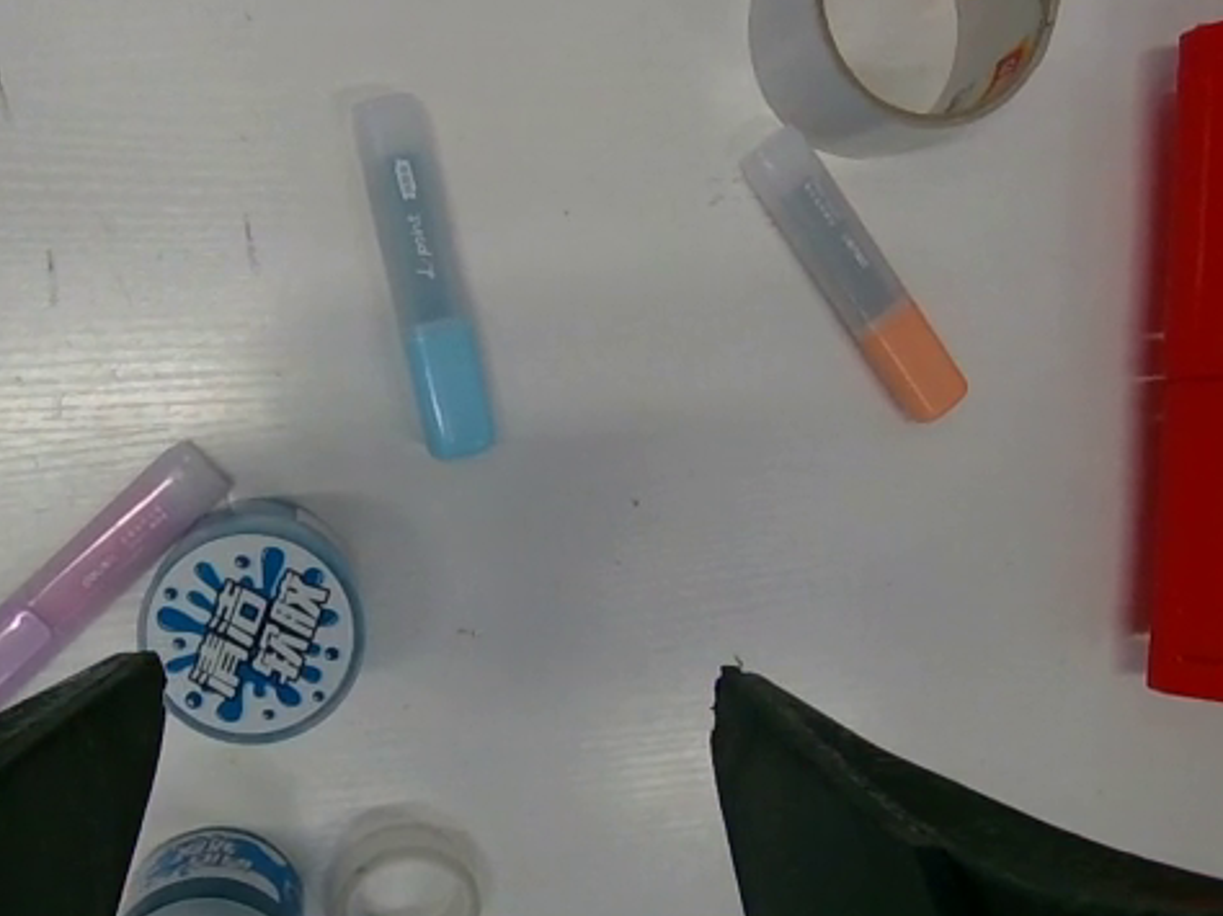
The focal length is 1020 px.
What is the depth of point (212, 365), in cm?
33.8
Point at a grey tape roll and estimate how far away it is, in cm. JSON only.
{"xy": [904, 21], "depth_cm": 35.5}
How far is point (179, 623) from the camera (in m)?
0.283
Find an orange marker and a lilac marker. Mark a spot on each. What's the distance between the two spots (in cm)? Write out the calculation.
Orange marker: at (852, 272), depth ≈ 35.4 cm
Lilac marker: at (76, 615), depth ≈ 33.6 cm
Difference across the image ≈ 29.1 cm
Depth difference = 35.4 - 33.6 = 1.8 cm
Distance = sqrt(difference across the image^2 + depth difference^2) = sqrt(29.1^2 + 1.8^2) = 29.2 cm
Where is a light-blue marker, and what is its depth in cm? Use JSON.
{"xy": [429, 341], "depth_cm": 33.4}
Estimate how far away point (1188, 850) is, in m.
0.440
